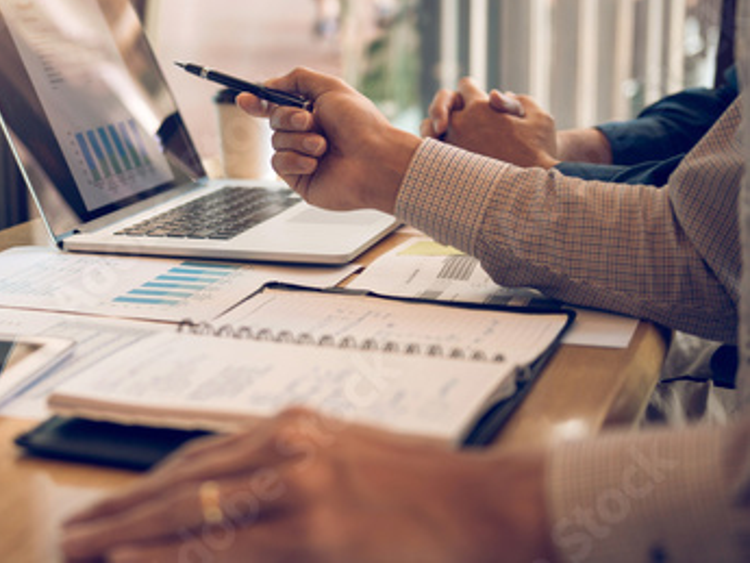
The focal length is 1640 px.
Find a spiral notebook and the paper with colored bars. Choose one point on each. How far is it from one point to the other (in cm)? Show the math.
Spiral notebook: pixel (327, 368), depth ≈ 88.2 cm
Paper with colored bars: pixel (111, 283), depth ≈ 107.7 cm
Offset across the image ≈ 13.2 cm
Depth offset = 107.7 - 88.2 = 19.5 cm
Total distance = √(offset across the image² + depth offset²) = √(13.2² + 19.5²) = 23.5 cm
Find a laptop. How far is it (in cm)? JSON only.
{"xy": [125, 131], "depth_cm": 131.6}
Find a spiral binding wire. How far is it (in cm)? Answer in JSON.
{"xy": [329, 342], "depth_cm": 92.7}
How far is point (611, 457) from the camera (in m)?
0.79
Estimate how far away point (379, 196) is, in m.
1.08
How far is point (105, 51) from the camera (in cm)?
134.2
